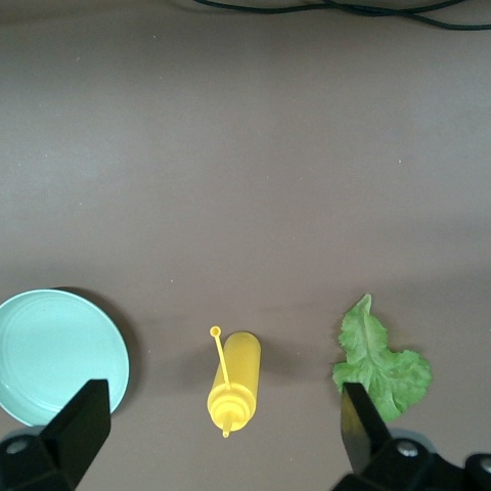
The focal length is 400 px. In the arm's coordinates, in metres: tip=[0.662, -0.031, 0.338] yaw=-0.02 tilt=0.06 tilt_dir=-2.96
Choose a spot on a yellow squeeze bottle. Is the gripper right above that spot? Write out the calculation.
Yellow squeeze bottle: at (233, 394)
Spot straight below the gripper: (259, 260)
Gap right in the image ≈ -0.020 m
Gap up in the image ≈ -0.106 m
Image right, in the arm's axes = (cos(yaw), sin(yaw)) = (cos(-0.02), sin(-0.02)) = (1.000, -0.020)
Image up, in the arm's axes = (-sin(yaw), cos(yaw)) = (0.020, 1.000)
Move = gap right · image right + gap up · image up = -0.020 · (1.000, -0.020) + (-0.106) · (0.020, 1.000) = (-0.022, -0.106) m
New position = tip + move = (0.662, -0.031) + (-0.022, -0.106) = (0.640, -0.137) m
Distance to move = √((-0.022)² + (-0.106)²) = 0.108 m
Lined up (within 0.02 m)? 0.108 ≥ 0.02, so no
